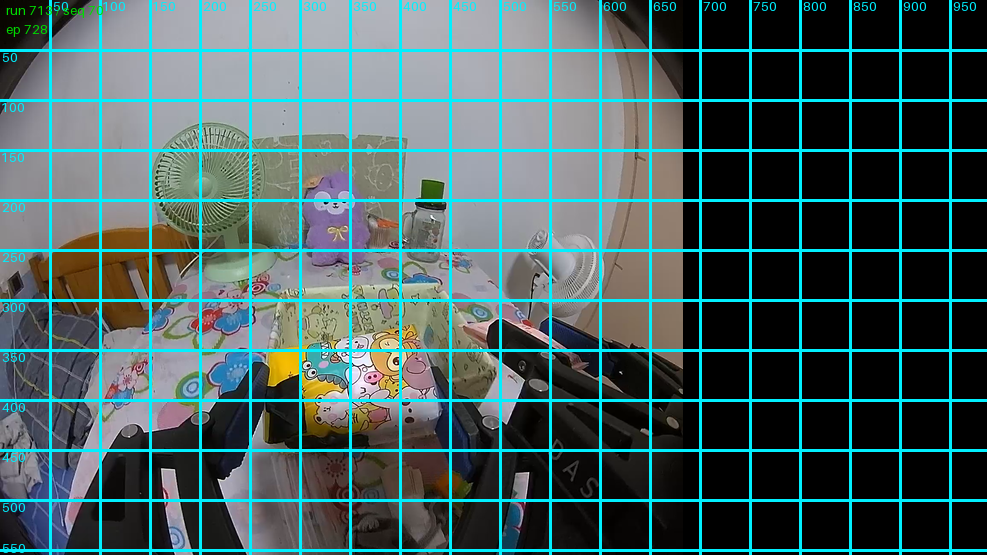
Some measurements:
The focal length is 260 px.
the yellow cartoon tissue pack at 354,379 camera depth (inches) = 4.2
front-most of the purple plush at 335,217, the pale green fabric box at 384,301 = pale green fabric box
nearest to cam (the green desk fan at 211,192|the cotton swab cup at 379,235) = green desk fan
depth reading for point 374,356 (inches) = 4.4
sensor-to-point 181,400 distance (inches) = 10.5
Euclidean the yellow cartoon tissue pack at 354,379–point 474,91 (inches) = 30.7
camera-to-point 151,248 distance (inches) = 23.1
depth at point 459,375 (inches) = 9.6
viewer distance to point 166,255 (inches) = 24.9
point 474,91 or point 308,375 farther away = point 474,91
